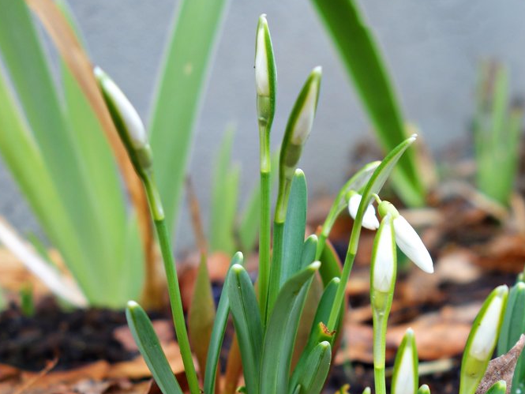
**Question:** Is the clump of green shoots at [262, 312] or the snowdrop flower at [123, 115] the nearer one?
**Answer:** The snowdrop flower.

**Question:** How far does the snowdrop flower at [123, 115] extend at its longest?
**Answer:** Around 0.9 inches.

